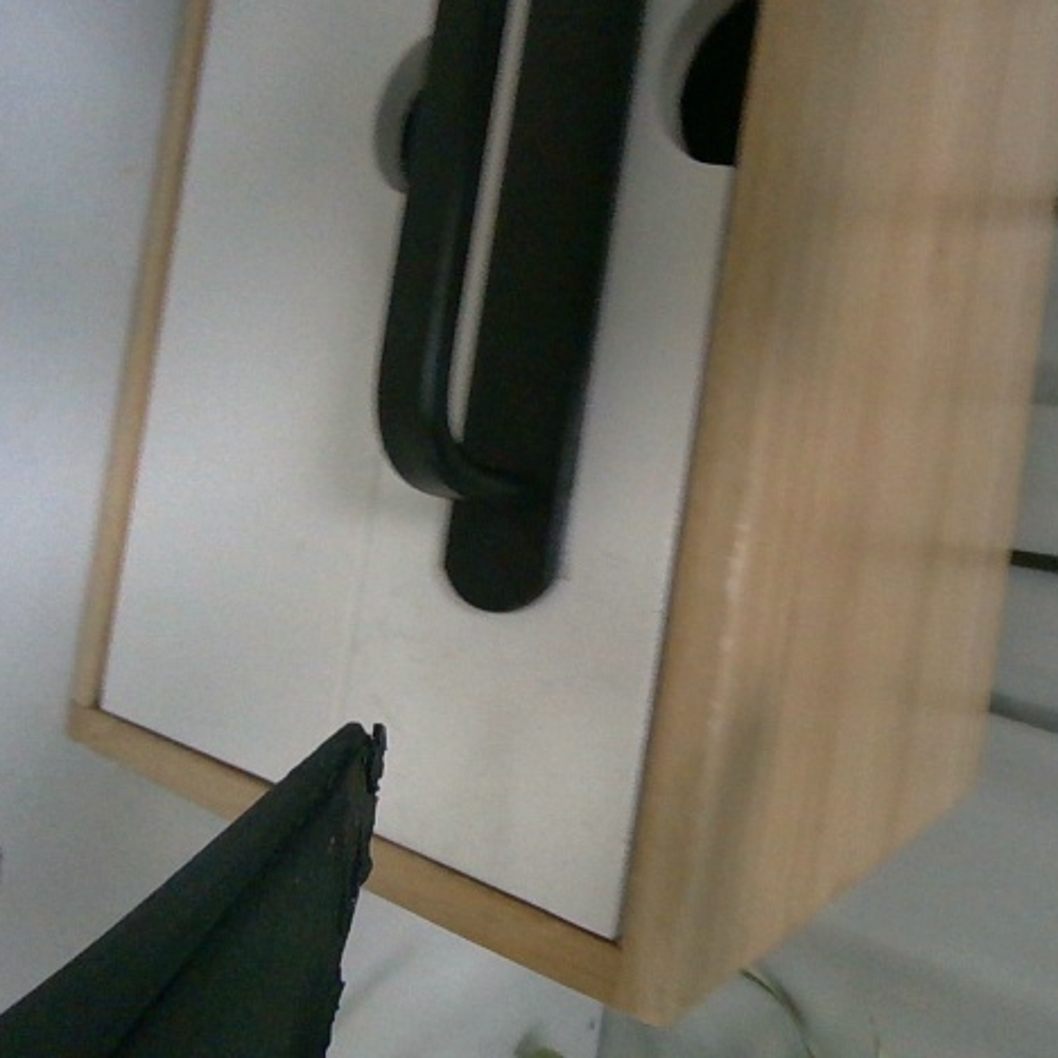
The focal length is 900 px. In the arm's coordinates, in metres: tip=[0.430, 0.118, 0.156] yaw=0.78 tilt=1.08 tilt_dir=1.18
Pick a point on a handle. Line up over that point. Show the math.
Handle: pixel (525, 270)
Spot straight below the gripper: (552, 692)
Gap right in the picture ≈ 0.051 m (as if seen from straight overhead; perspective puts the point's pixel left of the landing spot)
Gap up in the picture ≈ 0.057 m
Picture right, in the arm's axes = (cos(yaw), sin(yaw)) = (cos(0.78), sin(0.78)) = (0.711, 0.703)
Picture up, in the arm's axes = (-sin(yaw), cos(yaw)) = (-0.703, 0.711)
Move = gap right × picture right + gap up × picture up = 0.051 × (0.711, 0.703) + 0.057 × (-0.703, 0.711) = (-0.004, 0.076) m
New position = tip + move = (0.430, 0.118) + (-0.004, 0.076) = (0.426, 0.194) m
Length of the move = √((-0.004)² + 0.076²) = 0.076 m
Lined up before the move (within 0.02 m)? 0.076 ≥ 0.02, so no
